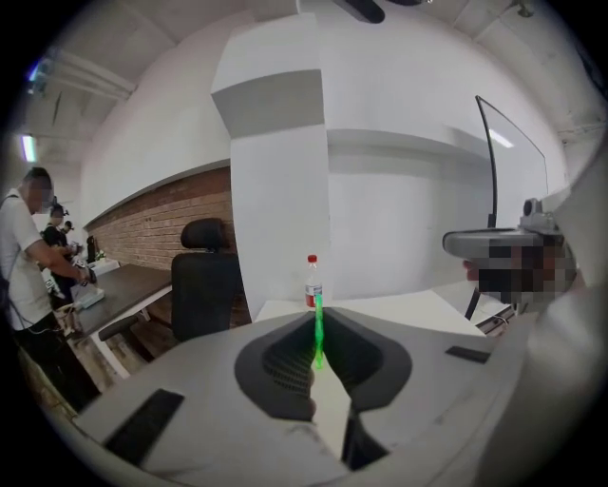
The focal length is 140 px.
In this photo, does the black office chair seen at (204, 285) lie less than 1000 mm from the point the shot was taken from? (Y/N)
Y
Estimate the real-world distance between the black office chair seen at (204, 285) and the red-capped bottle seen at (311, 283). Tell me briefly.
Somewhere around 561 mm.
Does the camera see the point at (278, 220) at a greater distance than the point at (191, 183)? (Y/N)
N
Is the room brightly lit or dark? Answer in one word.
Bright
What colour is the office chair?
Black
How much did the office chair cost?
Can't tell from the photo.
